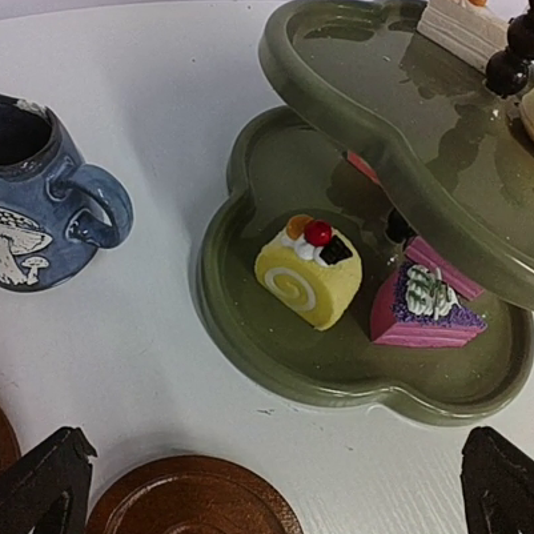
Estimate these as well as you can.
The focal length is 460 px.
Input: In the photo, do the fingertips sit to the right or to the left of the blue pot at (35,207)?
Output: right
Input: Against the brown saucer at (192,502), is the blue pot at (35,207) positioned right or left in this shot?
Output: left
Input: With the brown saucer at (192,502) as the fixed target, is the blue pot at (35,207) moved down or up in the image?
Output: down
